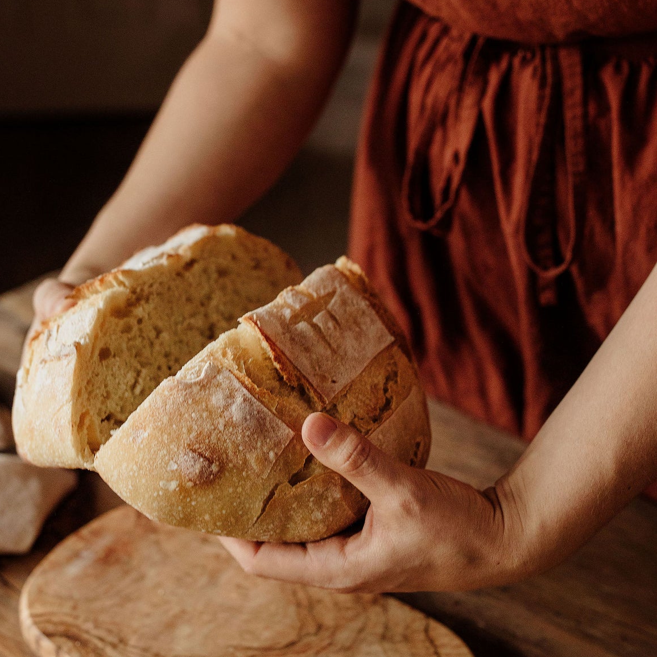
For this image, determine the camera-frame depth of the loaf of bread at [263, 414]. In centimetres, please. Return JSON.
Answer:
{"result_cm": 82.5}
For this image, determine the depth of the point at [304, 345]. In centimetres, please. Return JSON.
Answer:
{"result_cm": 84.9}
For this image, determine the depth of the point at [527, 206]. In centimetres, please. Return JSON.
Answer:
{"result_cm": 101.2}
